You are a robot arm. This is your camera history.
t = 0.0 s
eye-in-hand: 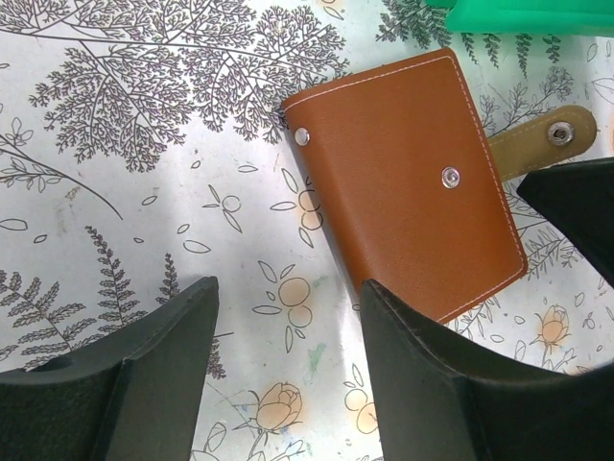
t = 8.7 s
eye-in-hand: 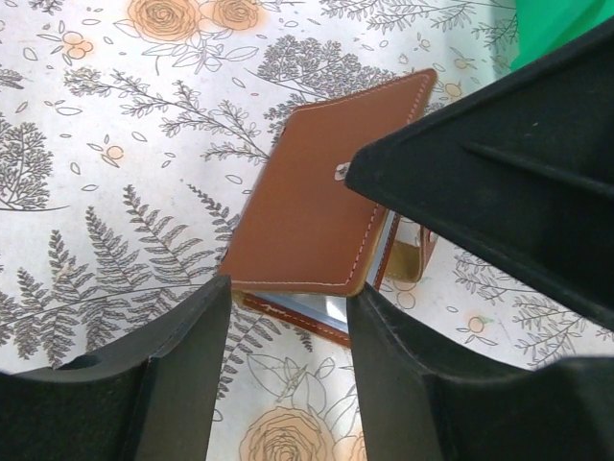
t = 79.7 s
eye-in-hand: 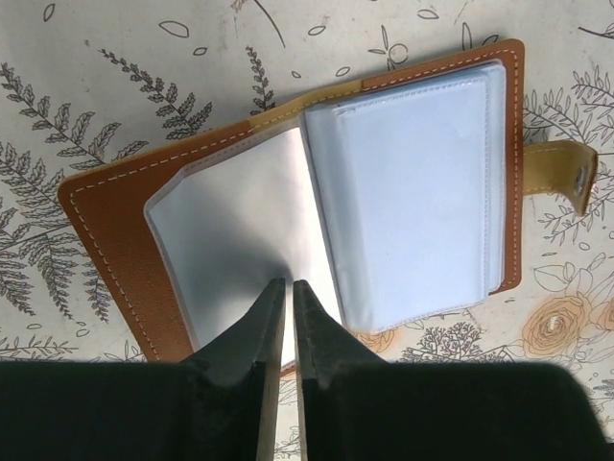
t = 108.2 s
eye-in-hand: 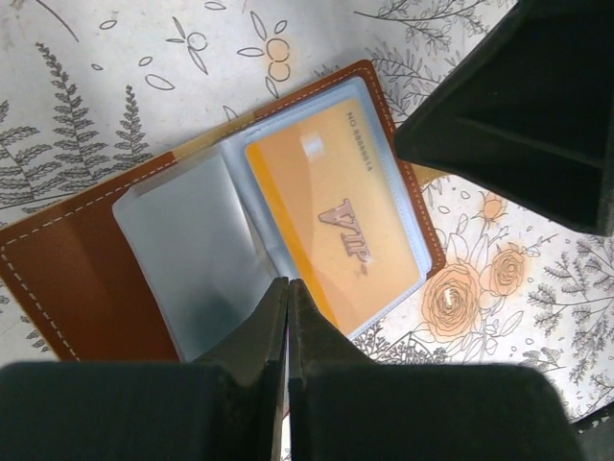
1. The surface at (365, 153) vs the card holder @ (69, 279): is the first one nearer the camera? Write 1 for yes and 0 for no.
0
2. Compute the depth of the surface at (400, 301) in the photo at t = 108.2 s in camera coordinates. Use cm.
18.6
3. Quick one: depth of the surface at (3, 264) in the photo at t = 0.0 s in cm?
13.0
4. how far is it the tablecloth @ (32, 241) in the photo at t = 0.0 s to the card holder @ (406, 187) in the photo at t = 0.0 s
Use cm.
13.5
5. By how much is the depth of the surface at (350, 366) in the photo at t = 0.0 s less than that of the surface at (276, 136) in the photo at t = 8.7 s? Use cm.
5.5
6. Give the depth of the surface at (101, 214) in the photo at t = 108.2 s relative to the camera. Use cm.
13.7
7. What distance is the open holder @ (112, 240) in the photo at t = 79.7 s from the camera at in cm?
11.9
